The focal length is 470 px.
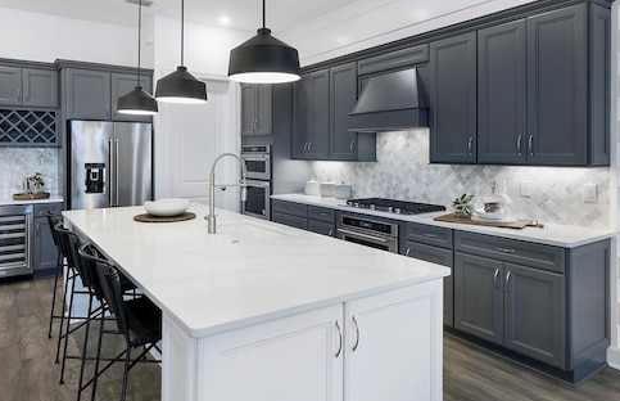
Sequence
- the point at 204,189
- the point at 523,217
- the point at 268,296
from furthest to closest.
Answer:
the point at 204,189, the point at 523,217, the point at 268,296

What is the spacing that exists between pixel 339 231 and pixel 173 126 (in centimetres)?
263

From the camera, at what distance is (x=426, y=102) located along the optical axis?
415cm

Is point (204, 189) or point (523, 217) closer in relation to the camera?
point (523, 217)

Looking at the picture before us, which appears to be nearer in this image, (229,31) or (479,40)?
(479,40)

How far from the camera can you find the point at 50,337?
3.47 meters

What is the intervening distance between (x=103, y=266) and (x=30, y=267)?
12.7 feet

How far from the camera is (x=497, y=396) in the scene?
9.23ft

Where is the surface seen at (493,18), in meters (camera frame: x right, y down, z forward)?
(1.32, -1.32, 3.55)

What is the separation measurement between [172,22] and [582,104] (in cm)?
449

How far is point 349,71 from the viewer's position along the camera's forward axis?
494cm

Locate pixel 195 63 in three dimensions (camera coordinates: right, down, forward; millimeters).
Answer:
(-1444, -1719, 5855)

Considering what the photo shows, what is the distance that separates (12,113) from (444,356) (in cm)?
515

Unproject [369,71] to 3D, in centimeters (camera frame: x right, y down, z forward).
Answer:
(57, -127, 470)

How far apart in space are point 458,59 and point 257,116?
2.81 meters

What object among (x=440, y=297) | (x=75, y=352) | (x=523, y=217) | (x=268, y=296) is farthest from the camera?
(x=523, y=217)

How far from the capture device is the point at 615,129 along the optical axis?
321cm

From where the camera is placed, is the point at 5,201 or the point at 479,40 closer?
the point at 479,40

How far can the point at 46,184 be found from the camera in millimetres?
5575

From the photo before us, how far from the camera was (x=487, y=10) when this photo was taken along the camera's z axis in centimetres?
391

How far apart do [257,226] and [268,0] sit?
2788 millimetres

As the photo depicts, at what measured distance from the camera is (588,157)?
3.07m

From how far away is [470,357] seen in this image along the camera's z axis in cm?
336
